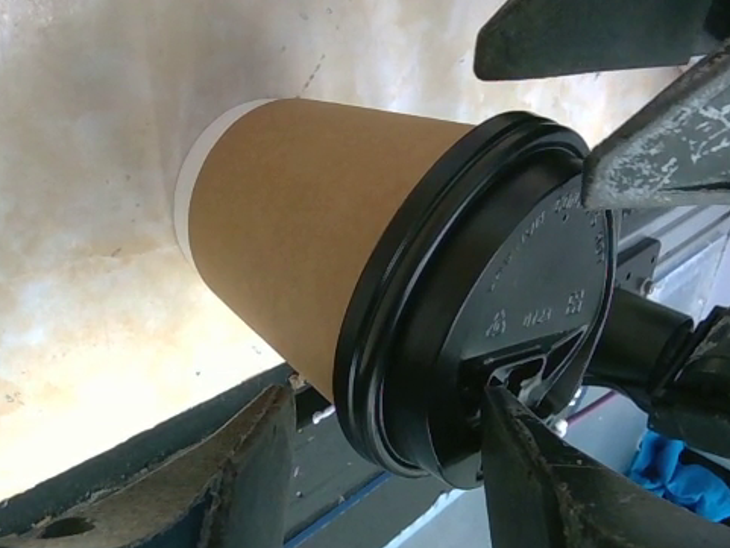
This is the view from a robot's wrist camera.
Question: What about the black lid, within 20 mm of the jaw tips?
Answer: No.

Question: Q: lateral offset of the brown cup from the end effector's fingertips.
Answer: 18 mm to the left.

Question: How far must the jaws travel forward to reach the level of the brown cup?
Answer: Approx. 40 mm.

